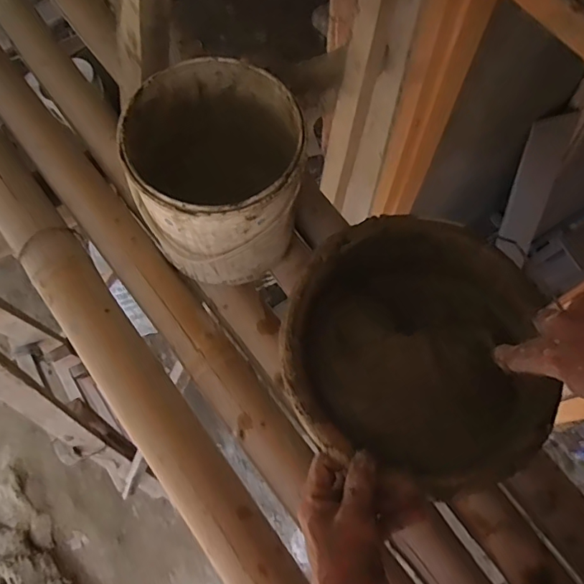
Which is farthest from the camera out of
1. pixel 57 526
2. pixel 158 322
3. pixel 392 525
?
pixel 57 526

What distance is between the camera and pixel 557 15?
0.568m

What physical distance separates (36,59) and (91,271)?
0.377m

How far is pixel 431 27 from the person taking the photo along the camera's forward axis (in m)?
0.767

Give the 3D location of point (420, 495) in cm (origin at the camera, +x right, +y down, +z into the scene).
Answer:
(10.5, 16.7, 41.3)

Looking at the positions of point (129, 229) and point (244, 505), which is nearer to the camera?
point (244, 505)

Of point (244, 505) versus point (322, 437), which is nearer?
point (322, 437)

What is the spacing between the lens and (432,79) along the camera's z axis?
2.819 ft

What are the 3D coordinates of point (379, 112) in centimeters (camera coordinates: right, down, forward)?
(17.9, -36.4, 102.3)

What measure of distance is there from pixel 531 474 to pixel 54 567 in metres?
2.263

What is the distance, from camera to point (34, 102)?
2.409 feet

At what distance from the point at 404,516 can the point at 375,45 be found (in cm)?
66.4

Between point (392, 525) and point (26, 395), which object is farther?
point (26, 395)

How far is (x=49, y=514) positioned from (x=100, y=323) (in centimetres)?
212.7

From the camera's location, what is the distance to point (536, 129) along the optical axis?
1947mm

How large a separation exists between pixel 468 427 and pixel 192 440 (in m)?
0.293

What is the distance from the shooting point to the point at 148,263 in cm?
62.7

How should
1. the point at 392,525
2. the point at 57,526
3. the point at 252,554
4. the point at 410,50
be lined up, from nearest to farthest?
the point at 392,525, the point at 252,554, the point at 410,50, the point at 57,526

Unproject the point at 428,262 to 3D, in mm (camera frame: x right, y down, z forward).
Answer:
(137, -30, 504)

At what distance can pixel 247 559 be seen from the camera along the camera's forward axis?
1.669ft

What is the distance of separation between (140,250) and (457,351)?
15.80 inches

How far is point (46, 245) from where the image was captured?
1.987 feet

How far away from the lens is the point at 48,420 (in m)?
1.119
